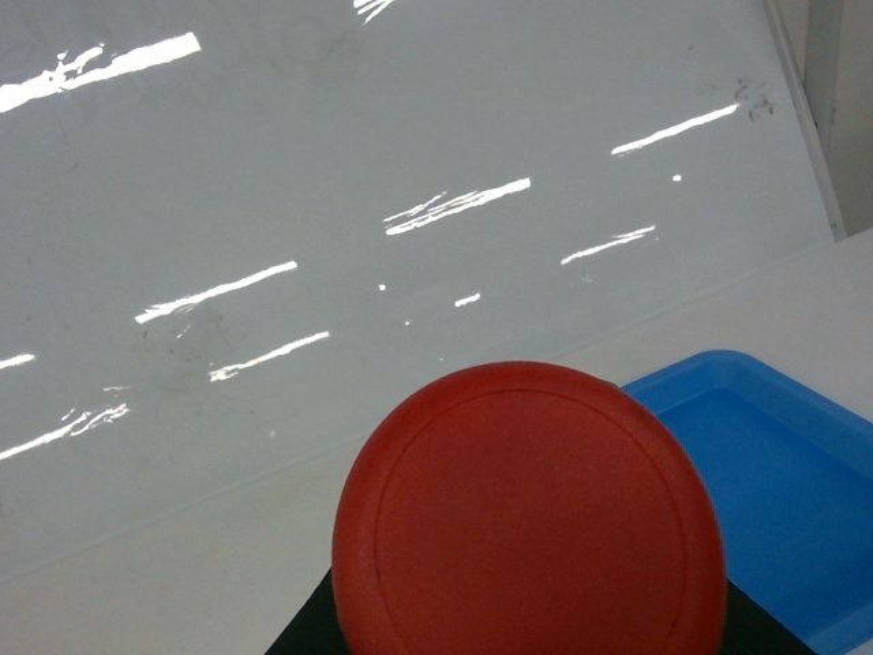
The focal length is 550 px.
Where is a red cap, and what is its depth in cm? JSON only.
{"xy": [525, 515], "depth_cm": 6.6}
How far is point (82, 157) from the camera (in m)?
0.56
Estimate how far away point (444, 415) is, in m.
0.07
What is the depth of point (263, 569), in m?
0.50
